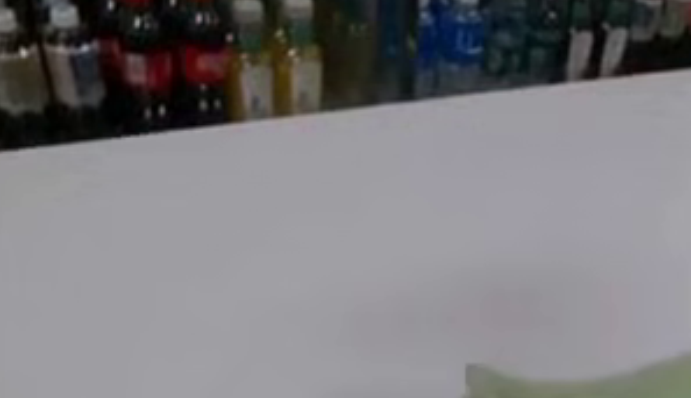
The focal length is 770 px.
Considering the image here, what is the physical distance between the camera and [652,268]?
301mm

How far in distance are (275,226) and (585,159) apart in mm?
158

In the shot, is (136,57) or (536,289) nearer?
(536,289)

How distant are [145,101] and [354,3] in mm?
304

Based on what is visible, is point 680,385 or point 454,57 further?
point 454,57

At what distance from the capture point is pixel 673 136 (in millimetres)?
395

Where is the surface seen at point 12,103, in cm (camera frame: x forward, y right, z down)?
(103.7, -39.7, -11.2)

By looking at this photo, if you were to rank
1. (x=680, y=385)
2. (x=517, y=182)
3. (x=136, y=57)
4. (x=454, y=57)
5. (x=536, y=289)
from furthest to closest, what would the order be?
(x=454, y=57) → (x=136, y=57) → (x=517, y=182) → (x=536, y=289) → (x=680, y=385)

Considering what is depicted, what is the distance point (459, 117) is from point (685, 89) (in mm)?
153

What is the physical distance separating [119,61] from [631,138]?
0.809m

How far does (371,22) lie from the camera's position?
104.0 centimetres

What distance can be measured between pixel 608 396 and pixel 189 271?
0.511 ft

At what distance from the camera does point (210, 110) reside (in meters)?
1.133

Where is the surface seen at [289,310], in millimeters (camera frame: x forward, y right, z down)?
(276, -18, 40)

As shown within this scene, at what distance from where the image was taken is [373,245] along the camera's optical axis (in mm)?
309

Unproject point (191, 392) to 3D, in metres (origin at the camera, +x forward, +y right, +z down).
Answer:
(0.244, -0.046, 0.060)

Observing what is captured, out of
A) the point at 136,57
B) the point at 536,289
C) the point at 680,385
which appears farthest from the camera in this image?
the point at 136,57

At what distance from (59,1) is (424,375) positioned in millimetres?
927

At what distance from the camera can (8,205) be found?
0.323m

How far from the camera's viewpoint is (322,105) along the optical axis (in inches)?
46.81

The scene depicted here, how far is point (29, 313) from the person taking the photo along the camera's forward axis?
0.893 ft

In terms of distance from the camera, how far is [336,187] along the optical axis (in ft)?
1.118
